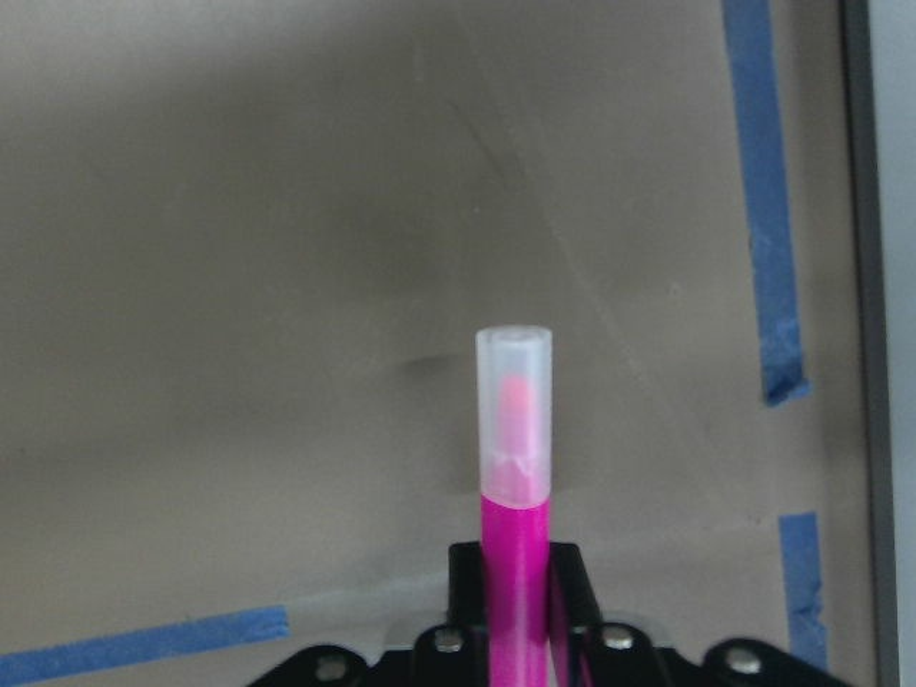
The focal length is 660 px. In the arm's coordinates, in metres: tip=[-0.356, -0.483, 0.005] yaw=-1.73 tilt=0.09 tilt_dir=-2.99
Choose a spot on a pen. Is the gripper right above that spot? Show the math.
Pen: at (513, 354)
Where the gripper would land: (513, 584)
Offset right in the image ≈ 0.000 m
Offset up in the image ≈ 0.060 m
Image right, in the arm's axes = (cos(yaw), sin(yaw)) = (cos(-1.73), sin(-1.73)) = (-0.159, -0.987)
Image up, in the arm's axes = (-sin(yaw), cos(yaw)) = (0.987, -0.159)
Move = offset right × image right + offset up × image up = 0.000 × (-0.159, -0.987) + 0.060 × (0.987, -0.159) = (0.059, -0.010) m
Goal = tip + move = (-0.356, -0.483) + (0.059, -0.010) = (-0.297, -0.493) m
Distance to move = √(0.059² + (-0.010)²) = 0.060 m
Lined up (within 0.02 m)? 0.060 ≥ 0.02, so no
